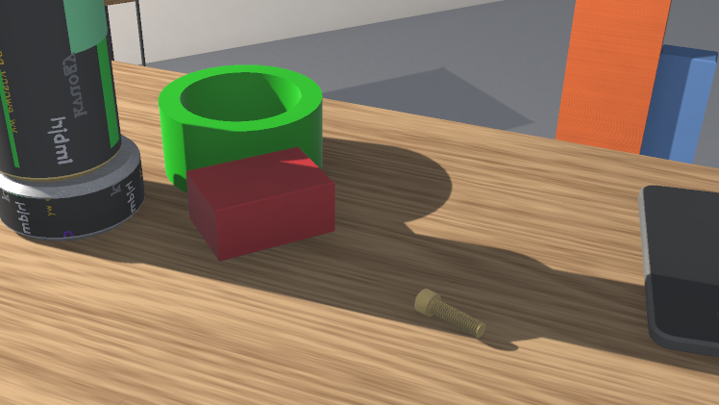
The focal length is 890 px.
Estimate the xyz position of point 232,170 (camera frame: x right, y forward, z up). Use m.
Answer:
(-0.073, 0.508, 0.018)

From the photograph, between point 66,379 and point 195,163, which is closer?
point 66,379

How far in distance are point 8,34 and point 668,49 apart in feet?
6.203

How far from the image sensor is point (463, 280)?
477mm

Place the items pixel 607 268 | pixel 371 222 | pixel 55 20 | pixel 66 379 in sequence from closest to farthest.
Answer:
1. pixel 66 379
2. pixel 55 20
3. pixel 607 268
4. pixel 371 222

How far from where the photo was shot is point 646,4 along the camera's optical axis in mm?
1970

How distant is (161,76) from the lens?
2.323ft

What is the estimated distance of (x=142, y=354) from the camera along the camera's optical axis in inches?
16.51

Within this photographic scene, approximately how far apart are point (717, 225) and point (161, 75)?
42.6 centimetres

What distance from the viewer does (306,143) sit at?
54.7 centimetres

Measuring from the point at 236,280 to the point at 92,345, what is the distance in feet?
0.275

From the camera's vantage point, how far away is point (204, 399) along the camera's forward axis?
1.294 feet

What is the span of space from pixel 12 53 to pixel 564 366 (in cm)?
31.0

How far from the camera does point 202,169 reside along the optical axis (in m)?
0.508

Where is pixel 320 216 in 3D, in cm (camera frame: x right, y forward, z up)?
(-2.2, 50.5, -0.8)

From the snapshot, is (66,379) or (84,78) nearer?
(66,379)

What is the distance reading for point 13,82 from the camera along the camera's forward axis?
0.453 m
